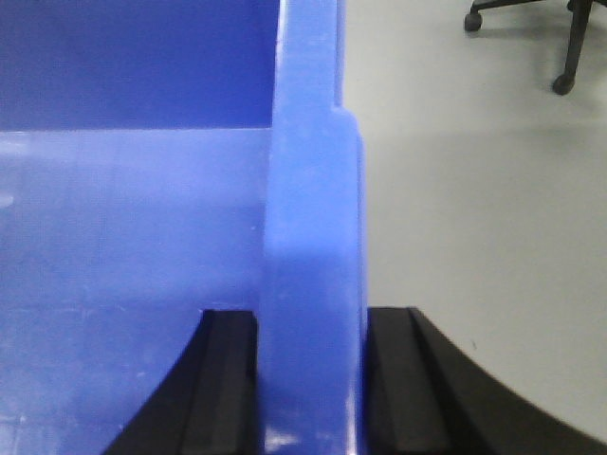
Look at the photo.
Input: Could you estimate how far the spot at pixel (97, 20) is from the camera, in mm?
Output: 250 mm
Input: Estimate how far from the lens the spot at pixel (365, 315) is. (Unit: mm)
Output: 108 mm
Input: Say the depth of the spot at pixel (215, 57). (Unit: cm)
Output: 24 cm
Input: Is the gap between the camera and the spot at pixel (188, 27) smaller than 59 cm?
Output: yes
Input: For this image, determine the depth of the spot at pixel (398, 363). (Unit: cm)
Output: 9 cm
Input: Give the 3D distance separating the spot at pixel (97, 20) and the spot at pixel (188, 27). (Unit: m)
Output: 0.05 m
